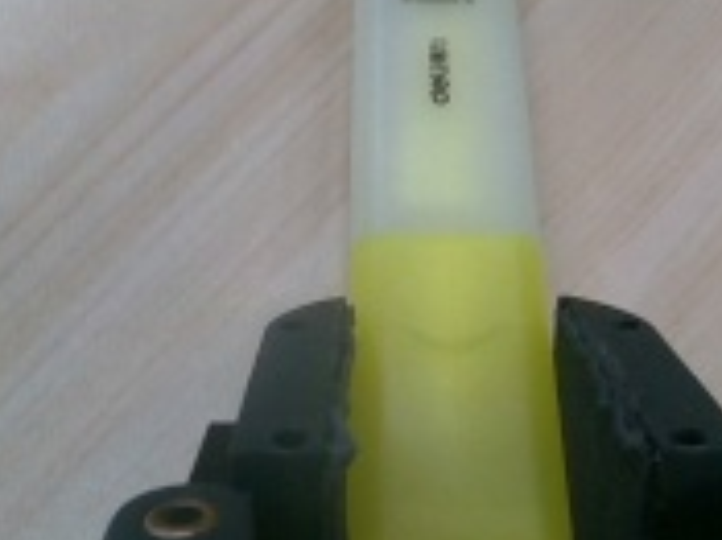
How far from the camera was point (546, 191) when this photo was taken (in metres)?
0.139

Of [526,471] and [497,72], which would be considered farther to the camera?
[497,72]

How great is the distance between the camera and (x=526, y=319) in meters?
0.097

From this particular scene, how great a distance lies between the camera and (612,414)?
0.260ft

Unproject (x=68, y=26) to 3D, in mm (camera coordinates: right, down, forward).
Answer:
(-49, -40, 151)

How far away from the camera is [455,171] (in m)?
0.109

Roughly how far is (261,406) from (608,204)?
0.258 ft

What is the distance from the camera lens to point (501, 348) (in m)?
0.095

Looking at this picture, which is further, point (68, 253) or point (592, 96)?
point (592, 96)

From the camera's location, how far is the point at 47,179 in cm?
13.5

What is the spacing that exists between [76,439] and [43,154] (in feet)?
0.153

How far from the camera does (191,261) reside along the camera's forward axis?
129 mm

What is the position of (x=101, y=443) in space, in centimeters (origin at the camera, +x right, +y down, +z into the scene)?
(-3.4, 2.3, 11.5)

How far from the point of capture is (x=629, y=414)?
78mm

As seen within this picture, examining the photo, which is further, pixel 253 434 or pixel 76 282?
pixel 76 282

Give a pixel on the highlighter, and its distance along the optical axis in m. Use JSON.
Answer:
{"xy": [443, 133], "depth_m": 0.113}

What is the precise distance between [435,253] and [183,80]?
0.215ft

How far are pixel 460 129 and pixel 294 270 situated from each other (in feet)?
0.106
